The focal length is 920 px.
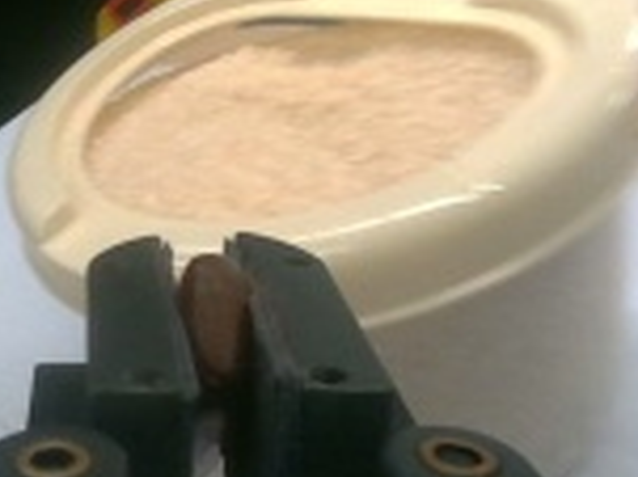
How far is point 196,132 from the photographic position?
0.307 metres

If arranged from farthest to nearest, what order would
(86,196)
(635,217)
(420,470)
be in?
(635,217) → (86,196) → (420,470)

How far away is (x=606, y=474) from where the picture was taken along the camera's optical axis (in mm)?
335

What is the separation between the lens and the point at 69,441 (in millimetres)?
71

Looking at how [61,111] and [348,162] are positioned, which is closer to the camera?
[348,162]

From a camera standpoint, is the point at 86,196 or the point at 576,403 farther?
the point at 576,403

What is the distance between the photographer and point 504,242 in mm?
233

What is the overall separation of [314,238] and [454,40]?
0.113 metres

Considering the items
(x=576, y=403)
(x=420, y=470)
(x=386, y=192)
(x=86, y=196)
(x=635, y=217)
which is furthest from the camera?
(x=635, y=217)

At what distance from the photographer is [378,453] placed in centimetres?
8.0

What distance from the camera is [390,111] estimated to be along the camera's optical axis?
11.76 inches

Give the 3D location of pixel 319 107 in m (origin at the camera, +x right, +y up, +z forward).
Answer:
(-0.001, 0.043, 0.313)

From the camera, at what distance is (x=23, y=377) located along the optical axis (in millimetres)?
436

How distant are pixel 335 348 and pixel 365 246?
5.55 inches

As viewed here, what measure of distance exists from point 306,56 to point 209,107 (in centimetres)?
4.2

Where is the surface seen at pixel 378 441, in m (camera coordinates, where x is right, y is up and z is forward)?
(0.005, -0.017, 0.080)

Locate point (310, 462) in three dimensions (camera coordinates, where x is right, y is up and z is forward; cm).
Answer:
(-0.1, -1.9, 7.9)

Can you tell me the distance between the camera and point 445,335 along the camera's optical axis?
9.83 inches

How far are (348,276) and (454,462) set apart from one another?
150mm

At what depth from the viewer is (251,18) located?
35.0 centimetres

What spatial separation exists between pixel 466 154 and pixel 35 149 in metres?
0.137

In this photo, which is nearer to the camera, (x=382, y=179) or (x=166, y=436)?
(x=166, y=436)
